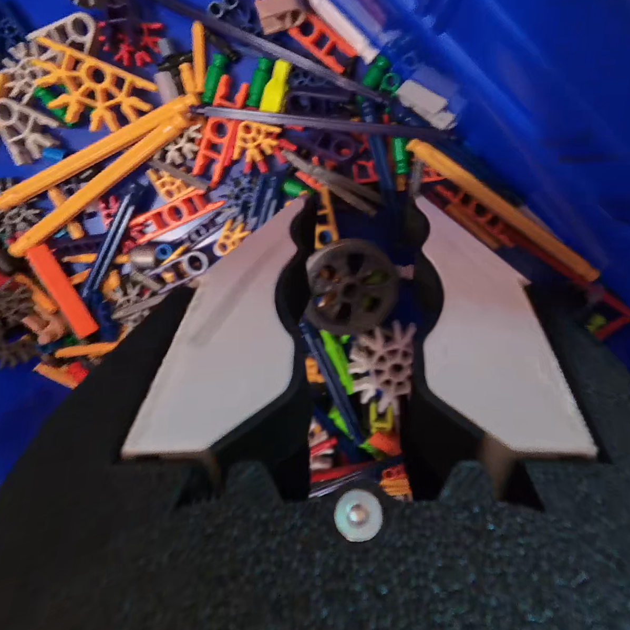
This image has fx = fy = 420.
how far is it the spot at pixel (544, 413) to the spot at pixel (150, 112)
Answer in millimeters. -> 156 mm
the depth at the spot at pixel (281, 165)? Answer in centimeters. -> 15.5 cm
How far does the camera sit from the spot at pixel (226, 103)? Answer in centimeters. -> 14.7 cm
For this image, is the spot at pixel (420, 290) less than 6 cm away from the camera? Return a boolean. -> False
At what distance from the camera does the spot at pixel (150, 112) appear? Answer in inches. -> 6.0 in
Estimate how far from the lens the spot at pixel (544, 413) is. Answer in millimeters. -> 67 mm
